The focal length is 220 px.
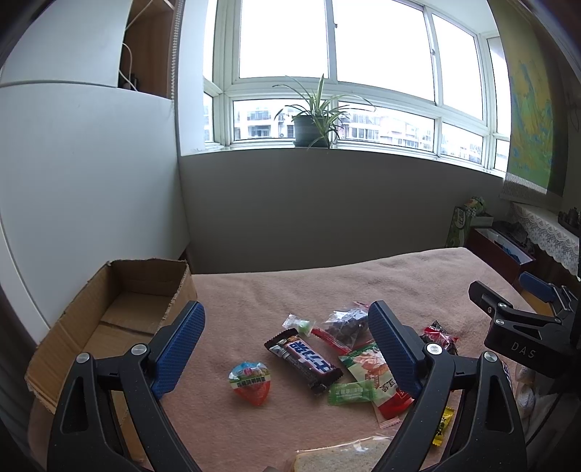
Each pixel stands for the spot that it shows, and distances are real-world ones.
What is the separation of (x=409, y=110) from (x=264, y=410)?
181.2 cm

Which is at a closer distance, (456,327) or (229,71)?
(456,327)

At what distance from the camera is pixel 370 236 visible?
81.2 cm

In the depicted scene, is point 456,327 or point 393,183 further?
point 393,183

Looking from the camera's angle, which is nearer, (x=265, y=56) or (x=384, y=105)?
(x=265, y=56)

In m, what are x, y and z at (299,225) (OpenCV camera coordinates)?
(0.047, -0.056, 0.779)

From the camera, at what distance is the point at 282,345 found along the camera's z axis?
22.9 cm

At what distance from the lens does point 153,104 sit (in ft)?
1.457

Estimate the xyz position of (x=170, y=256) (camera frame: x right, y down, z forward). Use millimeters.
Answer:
(-358, 47, 622)

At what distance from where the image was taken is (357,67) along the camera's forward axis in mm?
1136

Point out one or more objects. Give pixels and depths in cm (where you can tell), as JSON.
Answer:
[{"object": "clear bag", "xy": [338, 458]}, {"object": "red-green meat pouch", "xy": [378, 378], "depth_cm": 18.4}, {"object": "green candy", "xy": [350, 394], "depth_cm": 17.6}, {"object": "yellow candy", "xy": [443, 425]}, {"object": "small clear candy", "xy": [300, 325]}]

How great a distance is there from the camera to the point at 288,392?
7.45 inches

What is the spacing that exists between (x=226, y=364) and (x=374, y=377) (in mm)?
161

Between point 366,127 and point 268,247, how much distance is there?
115.7 centimetres

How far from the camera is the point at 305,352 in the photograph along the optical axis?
215 mm

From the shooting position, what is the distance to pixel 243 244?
79.9 cm

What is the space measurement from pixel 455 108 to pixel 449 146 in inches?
14.43

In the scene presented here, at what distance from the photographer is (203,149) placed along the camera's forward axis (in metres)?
0.884
